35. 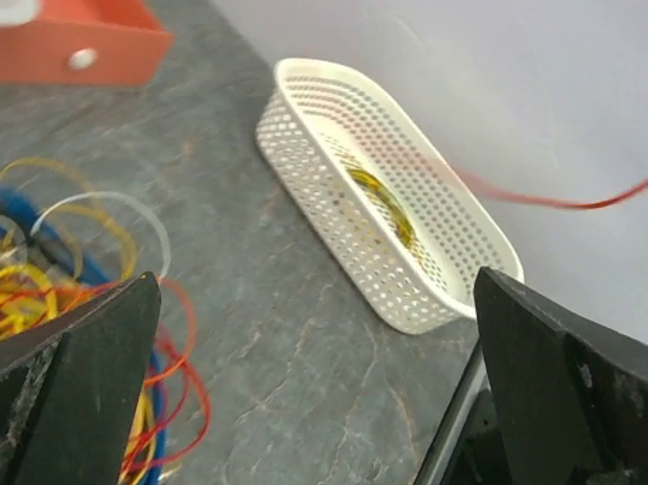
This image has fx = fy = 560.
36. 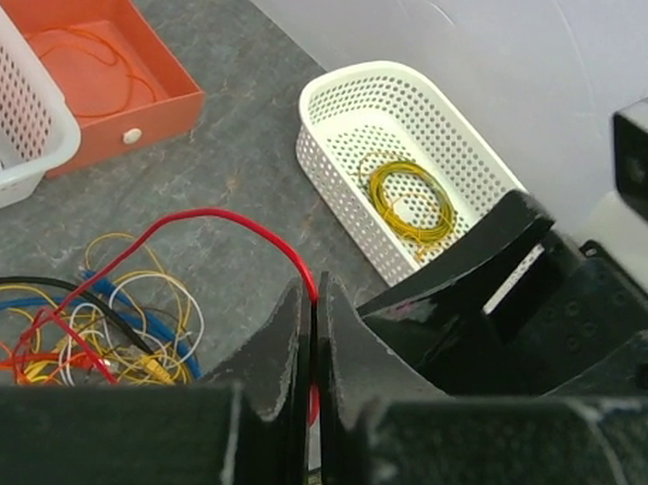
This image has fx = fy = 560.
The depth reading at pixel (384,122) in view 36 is 798 mm.
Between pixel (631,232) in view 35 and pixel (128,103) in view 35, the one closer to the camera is pixel (128,103) in view 35.
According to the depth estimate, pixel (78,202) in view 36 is 566 mm from the camera.
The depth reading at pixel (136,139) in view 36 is 601 mm.
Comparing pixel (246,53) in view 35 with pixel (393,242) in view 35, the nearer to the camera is pixel (393,242) in view 35.
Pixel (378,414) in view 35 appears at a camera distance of 496 mm.
